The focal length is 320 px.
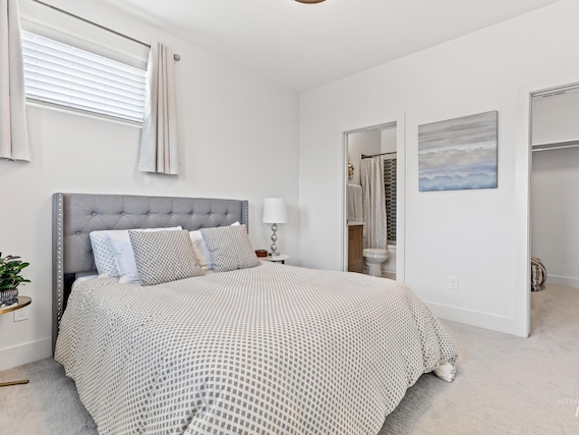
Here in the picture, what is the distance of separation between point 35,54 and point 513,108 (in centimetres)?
373

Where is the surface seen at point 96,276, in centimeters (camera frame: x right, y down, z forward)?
(-138, 42, 232)

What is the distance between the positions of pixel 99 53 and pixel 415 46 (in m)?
2.85

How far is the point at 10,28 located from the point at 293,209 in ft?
10.1

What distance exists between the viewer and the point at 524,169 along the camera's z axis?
2.57 metres

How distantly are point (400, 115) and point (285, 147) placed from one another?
1.51 m

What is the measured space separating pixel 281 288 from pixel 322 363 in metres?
0.72

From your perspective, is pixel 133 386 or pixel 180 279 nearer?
pixel 133 386

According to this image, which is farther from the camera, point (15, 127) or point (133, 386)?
point (15, 127)

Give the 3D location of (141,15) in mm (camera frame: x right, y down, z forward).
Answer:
(-1232, -1691, 2705)

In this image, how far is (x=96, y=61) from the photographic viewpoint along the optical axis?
256 centimetres

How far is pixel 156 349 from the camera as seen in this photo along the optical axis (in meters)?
1.20

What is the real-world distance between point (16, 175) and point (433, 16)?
3.40m

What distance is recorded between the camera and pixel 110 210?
2.53 m

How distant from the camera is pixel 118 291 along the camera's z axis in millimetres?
1840

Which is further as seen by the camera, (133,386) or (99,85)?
(99,85)

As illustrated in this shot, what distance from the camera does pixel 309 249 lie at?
4.25 m

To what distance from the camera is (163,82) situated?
112 inches

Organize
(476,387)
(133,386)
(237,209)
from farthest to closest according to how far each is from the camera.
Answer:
(237,209) > (476,387) > (133,386)

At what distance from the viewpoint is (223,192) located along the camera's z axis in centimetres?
346

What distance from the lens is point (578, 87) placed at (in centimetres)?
239

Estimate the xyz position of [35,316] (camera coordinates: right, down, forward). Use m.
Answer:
(-1.80, 0.70, 2.33)

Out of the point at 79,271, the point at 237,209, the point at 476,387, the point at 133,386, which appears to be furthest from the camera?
the point at 237,209
